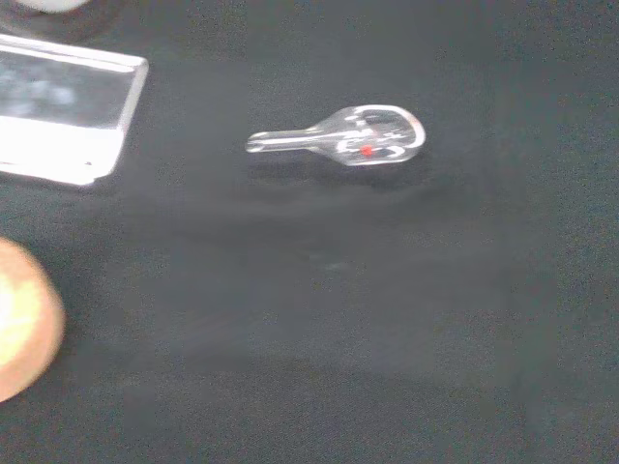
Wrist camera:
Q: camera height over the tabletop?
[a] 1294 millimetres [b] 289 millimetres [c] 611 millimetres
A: b
